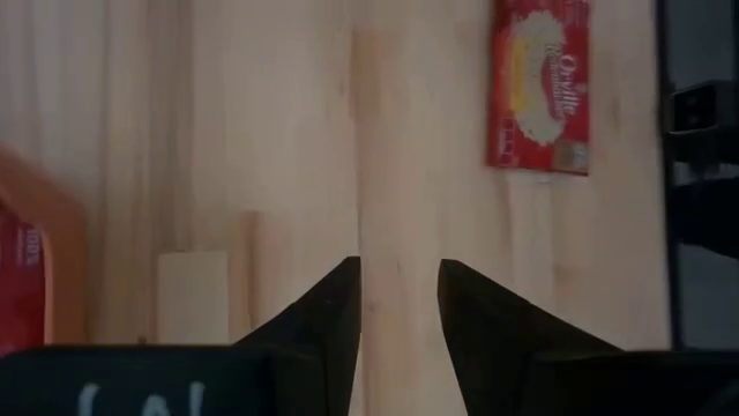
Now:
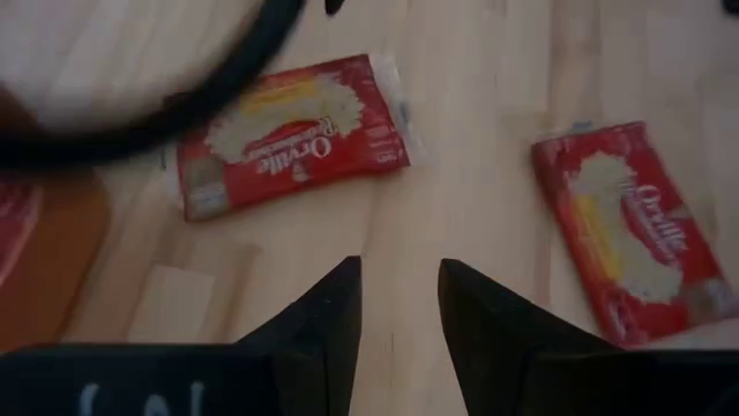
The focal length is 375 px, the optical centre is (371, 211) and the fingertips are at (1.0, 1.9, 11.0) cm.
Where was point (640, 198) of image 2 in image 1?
[559, 63]
